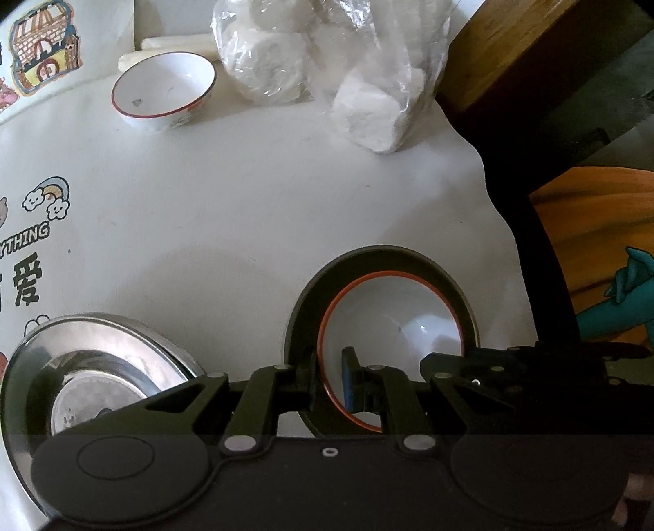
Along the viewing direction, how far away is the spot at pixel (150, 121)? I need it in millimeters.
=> around 175 millimeters
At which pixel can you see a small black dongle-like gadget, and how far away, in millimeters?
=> no small black dongle-like gadget visible
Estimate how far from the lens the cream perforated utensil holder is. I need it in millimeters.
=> not found
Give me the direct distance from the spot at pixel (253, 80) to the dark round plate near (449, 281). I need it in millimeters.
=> around 221 millimeters
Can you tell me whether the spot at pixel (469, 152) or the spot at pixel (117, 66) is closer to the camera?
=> the spot at pixel (117, 66)
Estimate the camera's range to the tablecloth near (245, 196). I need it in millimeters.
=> around 212 millimeters
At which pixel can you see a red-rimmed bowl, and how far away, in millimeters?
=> (388, 326), 187 millimeters
